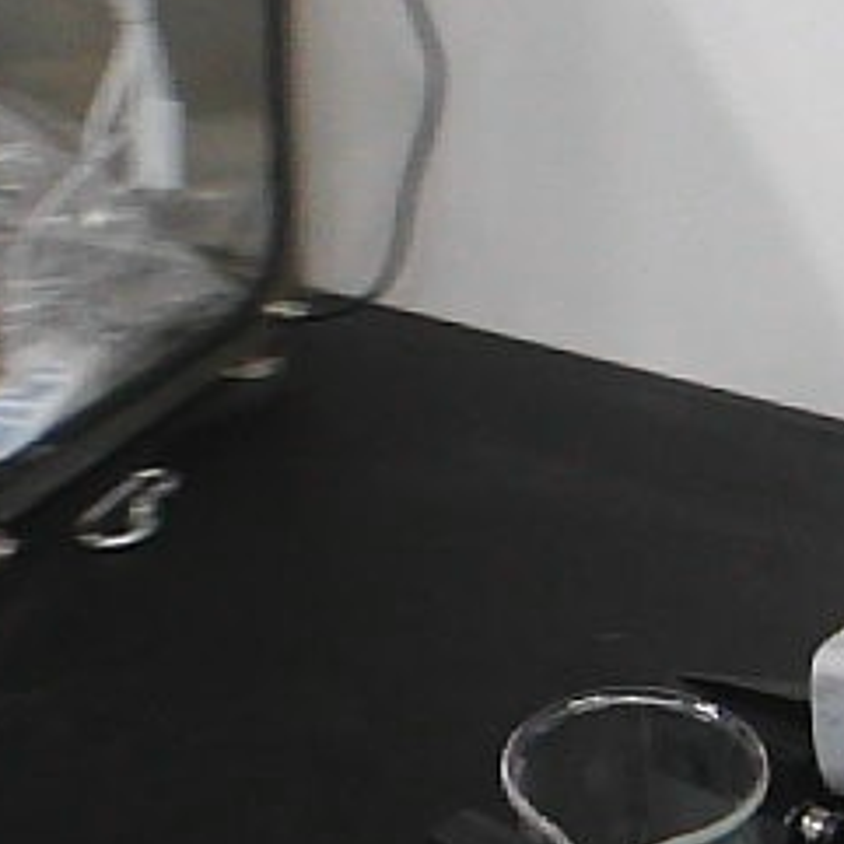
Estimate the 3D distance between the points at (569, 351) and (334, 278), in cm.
21.0
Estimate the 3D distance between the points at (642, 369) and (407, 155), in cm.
23.7
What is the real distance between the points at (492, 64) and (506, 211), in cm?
10.7
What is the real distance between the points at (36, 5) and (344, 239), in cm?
32.0
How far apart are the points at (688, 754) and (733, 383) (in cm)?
84.1
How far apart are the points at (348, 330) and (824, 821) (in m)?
1.031
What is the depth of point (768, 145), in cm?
114.4
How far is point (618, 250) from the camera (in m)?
1.229
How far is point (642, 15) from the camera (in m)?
1.164
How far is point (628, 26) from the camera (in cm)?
117.2
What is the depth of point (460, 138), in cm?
126.9
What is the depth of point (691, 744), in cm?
40.2
